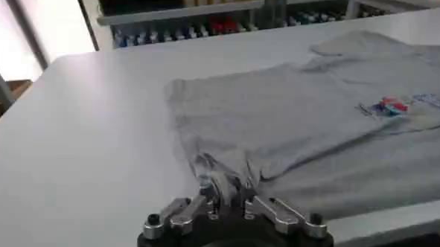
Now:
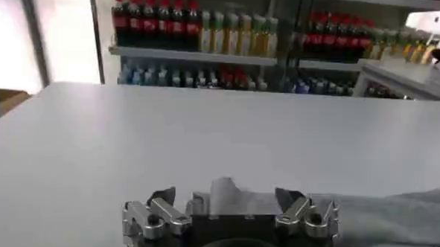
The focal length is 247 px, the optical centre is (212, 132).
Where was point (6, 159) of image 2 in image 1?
[43, 117]
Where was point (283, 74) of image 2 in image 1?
[272, 15]
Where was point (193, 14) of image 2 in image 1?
out of view
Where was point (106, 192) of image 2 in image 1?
[123, 126]
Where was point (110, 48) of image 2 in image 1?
[98, 20]
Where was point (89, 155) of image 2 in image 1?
[104, 104]
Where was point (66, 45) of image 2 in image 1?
[55, 25]
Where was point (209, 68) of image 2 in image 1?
[198, 22]
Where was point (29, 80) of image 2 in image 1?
[29, 68]
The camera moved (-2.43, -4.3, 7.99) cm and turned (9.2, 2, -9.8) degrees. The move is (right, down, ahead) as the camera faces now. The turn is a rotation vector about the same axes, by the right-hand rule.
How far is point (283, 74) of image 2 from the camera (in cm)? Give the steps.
In image 1: (272, 15)
Lens distortion: small
Without the rotation = (272, 15) rotated by (-9.2, -2, 9.8) degrees = (274, 71)
Shift in x = 274 − 283 = -9 px, too small to triangulate
Depth ≈ 131.0 cm
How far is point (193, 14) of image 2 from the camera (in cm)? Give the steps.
In image 1: out of view, so can't triangulate
Depth ≈ 122.7 cm
